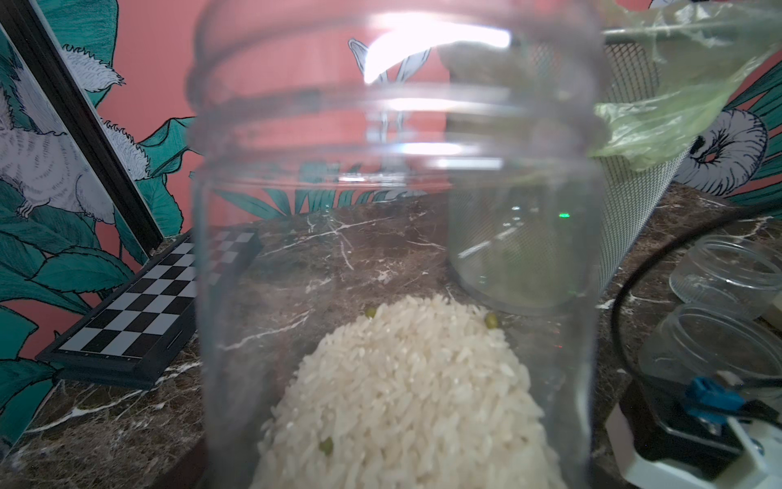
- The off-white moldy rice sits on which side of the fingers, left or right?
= right
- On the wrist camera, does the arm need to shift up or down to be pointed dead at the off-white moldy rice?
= up
